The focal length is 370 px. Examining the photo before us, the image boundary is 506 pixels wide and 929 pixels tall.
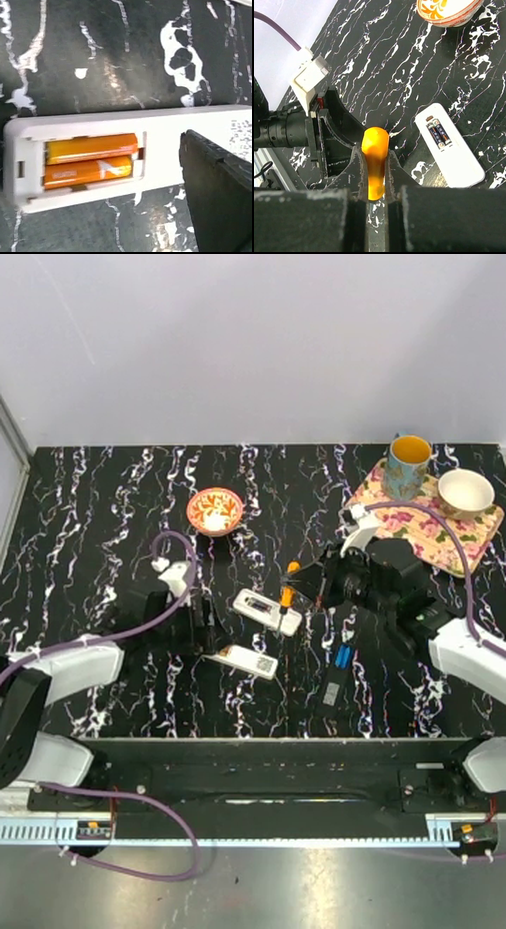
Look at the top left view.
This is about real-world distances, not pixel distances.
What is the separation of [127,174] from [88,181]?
0.020 m

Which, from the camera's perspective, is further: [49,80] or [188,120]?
[188,120]

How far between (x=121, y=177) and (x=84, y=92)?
43mm

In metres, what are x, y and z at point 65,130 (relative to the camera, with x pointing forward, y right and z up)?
(0.147, -0.025, -0.002)

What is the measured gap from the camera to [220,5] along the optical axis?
8.33 inches

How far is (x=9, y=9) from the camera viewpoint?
14.3 cm

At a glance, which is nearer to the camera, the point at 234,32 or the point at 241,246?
the point at 241,246

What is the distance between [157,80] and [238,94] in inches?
2.58

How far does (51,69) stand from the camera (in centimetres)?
15.9

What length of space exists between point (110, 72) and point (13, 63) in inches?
1.91

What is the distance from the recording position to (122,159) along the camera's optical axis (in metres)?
0.167

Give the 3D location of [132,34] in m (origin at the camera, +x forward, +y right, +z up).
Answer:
(0.180, 0.003, 0.046)

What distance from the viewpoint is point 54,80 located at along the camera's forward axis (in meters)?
0.161

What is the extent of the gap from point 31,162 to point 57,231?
1.99 inches

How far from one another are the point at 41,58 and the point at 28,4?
0.078 feet

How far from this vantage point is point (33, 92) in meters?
0.156

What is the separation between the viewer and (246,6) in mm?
224

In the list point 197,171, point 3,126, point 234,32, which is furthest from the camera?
point 234,32

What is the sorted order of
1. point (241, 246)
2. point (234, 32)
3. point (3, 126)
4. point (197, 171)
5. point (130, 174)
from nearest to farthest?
point (241, 246) < point (197, 171) < point (3, 126) < point (130, 174) < point (234, 32)

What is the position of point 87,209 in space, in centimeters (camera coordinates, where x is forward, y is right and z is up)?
(18.5, -1.9, -4.1)

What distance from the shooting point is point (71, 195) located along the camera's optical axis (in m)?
0.153

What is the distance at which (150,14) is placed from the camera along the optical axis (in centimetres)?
18.4

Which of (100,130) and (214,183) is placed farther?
(100,130)
